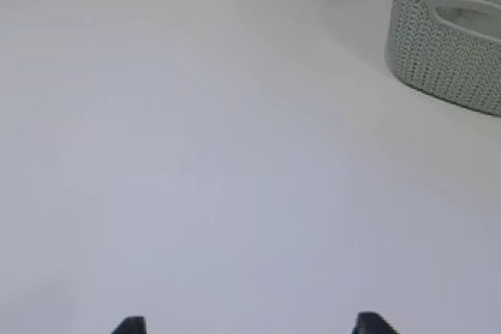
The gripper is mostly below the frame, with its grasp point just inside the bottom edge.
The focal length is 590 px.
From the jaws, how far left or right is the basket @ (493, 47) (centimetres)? right by 18.4 cm
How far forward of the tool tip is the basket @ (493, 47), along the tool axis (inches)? around 13.2 in
